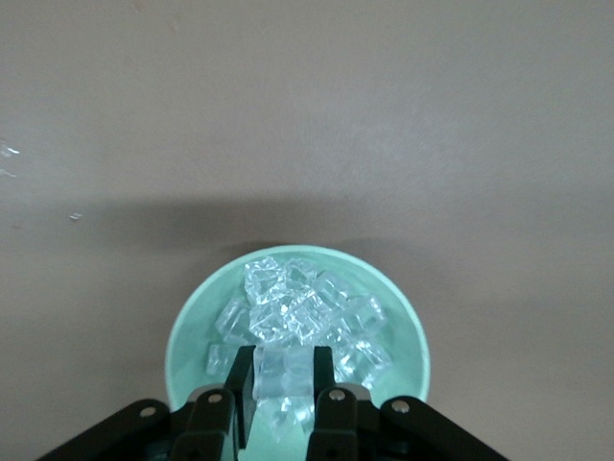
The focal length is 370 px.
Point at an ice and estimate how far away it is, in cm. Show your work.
Location: (233, 321)
Endpoints: (229, 302), (238, 344)
Apparent size = sqrt((238 - 229)^2 + (344 - 302)^2) = 43 px
True size: about 2.5 cm
Depth = focal length * true size / apparent size = 370 * 2.5 / 43 = 21.5 cm
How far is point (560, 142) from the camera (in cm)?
22.6
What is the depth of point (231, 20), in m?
0.216
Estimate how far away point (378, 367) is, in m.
0.214
